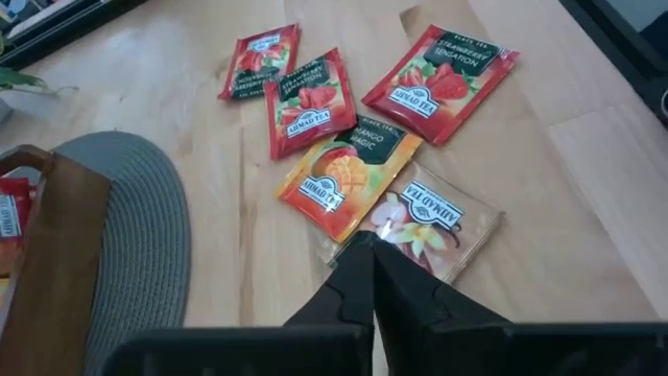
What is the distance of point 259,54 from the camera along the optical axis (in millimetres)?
287

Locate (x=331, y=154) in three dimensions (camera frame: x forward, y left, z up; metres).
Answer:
(0.211, 0.003, 0.023)

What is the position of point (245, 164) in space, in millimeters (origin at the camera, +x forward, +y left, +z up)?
(241, 65, 19)

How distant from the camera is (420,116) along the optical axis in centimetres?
19.7

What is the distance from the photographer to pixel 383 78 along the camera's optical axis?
0.224 meters

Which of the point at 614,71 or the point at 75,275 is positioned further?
the point at 75,275

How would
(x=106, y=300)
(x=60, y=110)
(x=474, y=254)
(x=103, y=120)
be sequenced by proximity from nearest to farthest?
1. (x=474, y=254)
2. (x=106, y=300)
3. (x=103, y=120)
4. (x=60, y=110)

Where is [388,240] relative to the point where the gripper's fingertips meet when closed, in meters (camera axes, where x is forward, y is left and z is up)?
(0.060, -0.016, -0.006)

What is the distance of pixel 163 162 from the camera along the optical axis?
0.275m

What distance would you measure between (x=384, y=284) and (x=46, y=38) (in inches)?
24.97

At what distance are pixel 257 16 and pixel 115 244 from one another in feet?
0.790

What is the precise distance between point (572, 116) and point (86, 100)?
0.466 m

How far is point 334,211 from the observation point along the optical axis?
0.619ft

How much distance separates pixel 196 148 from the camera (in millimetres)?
269

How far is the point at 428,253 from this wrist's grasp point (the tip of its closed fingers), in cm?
6.1

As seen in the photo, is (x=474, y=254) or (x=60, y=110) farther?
(x=60, y=110)

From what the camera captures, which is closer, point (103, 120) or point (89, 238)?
point (89, 238)

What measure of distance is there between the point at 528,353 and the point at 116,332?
253mm

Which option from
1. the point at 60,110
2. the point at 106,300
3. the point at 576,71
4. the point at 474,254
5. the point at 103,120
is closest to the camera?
the point at 474,254

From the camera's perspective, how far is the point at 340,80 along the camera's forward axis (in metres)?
0.236

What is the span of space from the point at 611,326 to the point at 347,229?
0.147 m

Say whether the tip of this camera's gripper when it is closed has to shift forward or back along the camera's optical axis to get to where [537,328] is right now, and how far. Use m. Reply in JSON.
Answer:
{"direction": "back", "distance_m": 0.074}

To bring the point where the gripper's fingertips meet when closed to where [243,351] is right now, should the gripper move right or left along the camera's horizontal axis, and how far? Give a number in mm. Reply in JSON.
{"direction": "left", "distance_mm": 20}

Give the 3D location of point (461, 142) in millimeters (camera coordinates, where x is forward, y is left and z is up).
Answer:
(185, -69, 26)

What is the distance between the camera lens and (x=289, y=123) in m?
0.235

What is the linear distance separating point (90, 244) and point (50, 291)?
43 mm

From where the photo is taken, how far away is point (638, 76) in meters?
0.166
